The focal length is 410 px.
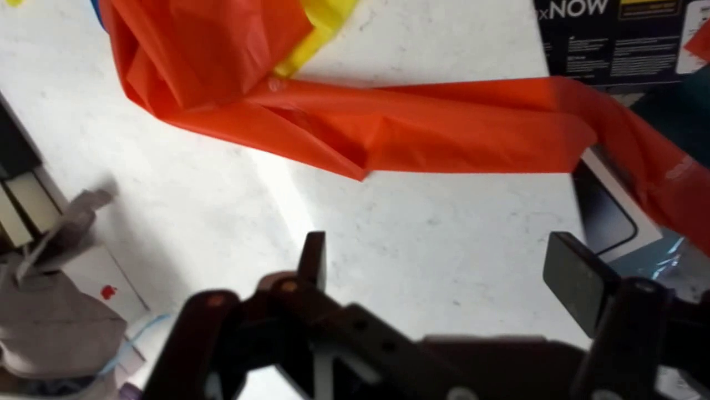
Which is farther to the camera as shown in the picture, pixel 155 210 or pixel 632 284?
pixel 155 210

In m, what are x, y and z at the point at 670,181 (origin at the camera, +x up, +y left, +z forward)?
(0.016, -0.261, 0.341)

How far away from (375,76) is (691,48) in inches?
9.60

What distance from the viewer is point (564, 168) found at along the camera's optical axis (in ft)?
0.826

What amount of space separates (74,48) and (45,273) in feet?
0.664

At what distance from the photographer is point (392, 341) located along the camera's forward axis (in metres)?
0.086

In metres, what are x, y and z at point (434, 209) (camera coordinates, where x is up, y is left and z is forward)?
(-0.006, -0.055, 0.293)

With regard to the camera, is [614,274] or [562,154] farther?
[562,154]

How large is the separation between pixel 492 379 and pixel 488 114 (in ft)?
0.641

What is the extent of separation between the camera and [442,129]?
261 millimetres

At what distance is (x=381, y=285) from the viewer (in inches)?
13.41

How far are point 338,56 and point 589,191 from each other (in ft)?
0.857

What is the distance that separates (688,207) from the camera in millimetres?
341

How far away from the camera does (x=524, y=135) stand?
0.816 ft

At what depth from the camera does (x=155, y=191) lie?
37.2cm

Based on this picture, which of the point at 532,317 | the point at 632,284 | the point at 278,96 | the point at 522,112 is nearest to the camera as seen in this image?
the point at 632,284

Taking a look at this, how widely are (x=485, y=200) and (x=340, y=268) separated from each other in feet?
0.445

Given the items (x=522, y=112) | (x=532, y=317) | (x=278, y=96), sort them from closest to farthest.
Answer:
(x=522, y=112), (x=278, y=96), (x=532, y=317)

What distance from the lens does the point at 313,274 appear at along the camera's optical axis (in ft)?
0.409

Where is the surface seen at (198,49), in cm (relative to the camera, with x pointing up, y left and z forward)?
(9.4, 9.9, 25.5)

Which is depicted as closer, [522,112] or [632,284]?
[632,284]

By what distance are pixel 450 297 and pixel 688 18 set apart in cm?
27.0

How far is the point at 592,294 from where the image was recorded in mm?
128
